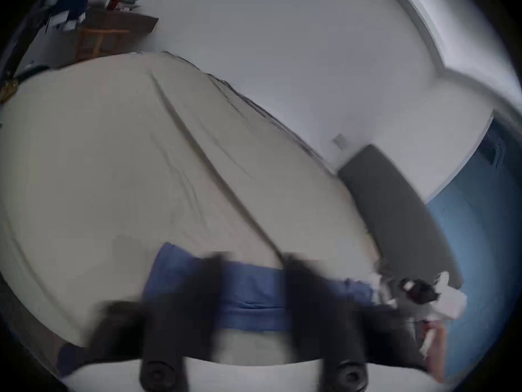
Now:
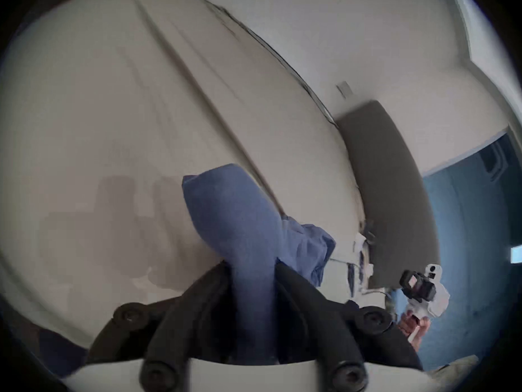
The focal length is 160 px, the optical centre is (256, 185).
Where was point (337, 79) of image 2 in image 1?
[332, 134]
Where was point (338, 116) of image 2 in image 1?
[339, 168]
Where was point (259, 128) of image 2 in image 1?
[272, 199]
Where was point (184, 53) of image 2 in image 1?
[204, 138]
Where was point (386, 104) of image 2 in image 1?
[380, 144]
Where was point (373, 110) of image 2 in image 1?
[370, 153]
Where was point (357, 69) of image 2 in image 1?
[349, 119]
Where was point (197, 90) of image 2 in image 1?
[220, 174]
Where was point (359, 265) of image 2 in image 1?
[379, 302]
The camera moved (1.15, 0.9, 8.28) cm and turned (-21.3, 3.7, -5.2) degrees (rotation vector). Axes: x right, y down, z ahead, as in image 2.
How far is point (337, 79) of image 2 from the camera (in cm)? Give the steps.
Match in image 1: (332, 134)
Lens distortion: too large to triangulate
Depth ≈ 104.9 cm
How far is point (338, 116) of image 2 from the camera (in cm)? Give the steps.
Match in image 1: (339, 168)
Lens distortion: too large to triangulate
Depth ≈ 139.8 cm
